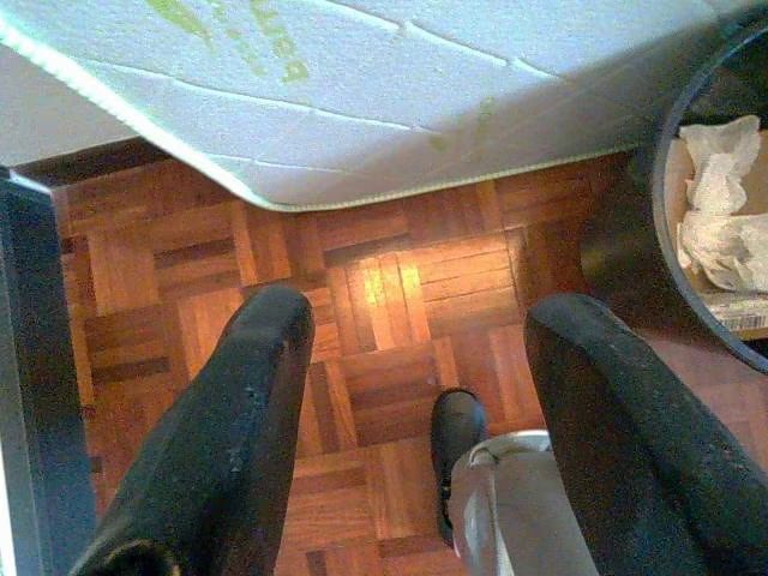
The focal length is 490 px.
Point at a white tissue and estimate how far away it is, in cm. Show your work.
Pixel: (724, 245)
Edge pixels: (723, 126), (723, 288)
Span in pixels = 288 - 126 = 162 px
Actual span: about 15.4 cm
Depth = focal length * actual span / span in pixels = 490 * 15.4 / 162 = 46.6 cm
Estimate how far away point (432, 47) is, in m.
0.295
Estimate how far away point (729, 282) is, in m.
0.461
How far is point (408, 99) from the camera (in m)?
0.357
